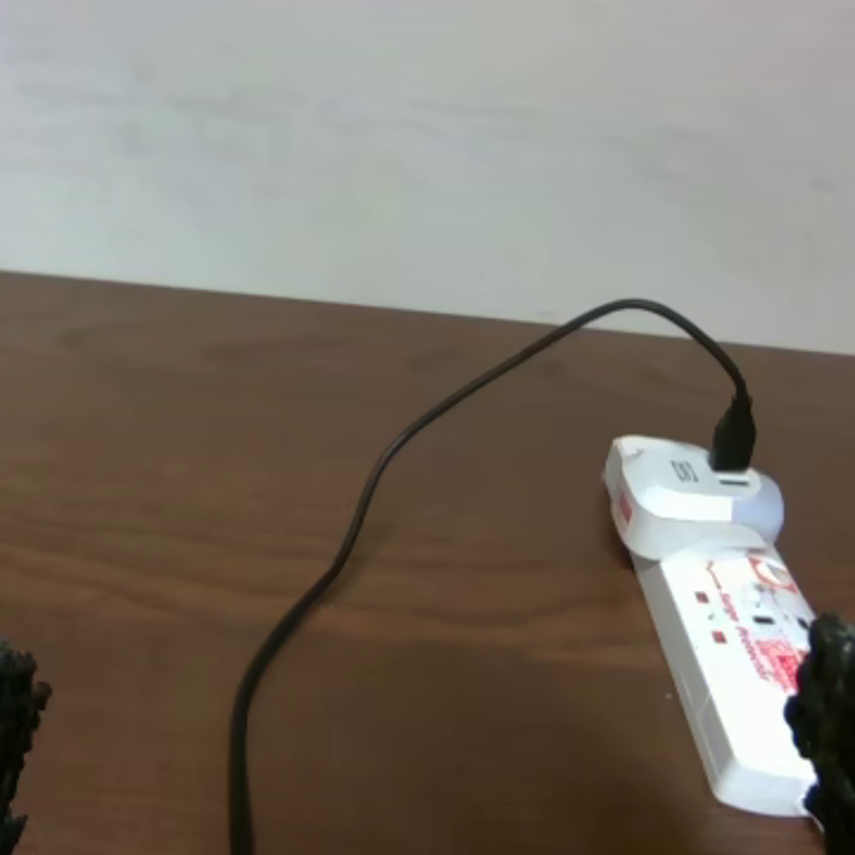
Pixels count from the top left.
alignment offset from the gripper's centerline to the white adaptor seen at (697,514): 12.9 centimetres to the right, 10.1 centimetres down.
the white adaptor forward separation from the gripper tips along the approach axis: 21.3 centimetres.
